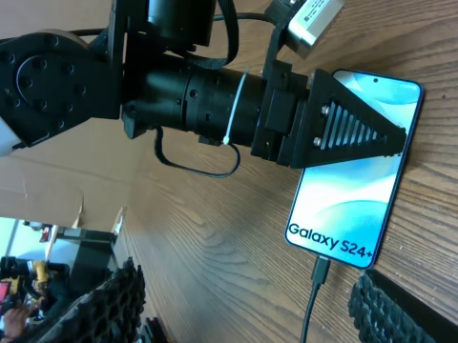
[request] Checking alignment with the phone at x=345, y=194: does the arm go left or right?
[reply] Right
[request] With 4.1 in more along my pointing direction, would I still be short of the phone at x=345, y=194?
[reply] Yes
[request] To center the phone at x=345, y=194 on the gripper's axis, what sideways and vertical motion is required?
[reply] Right 3.0 in, down 2.3 in
